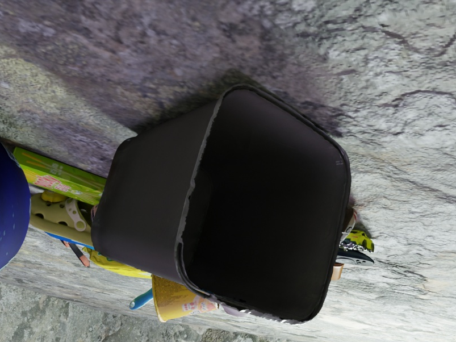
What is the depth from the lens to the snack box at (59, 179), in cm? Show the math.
Edges: (14, 156), (103, 188)
Physical span across the line of sight ≈ 14.8 cm
Span in pixels = √((103 - 14)² + (188 - 156)²) = 95 px
Focal length ≈ 520 px
Distance = focal length × physical span / span in pixels = 520 × 14.8 / 95 = 81.0 cm
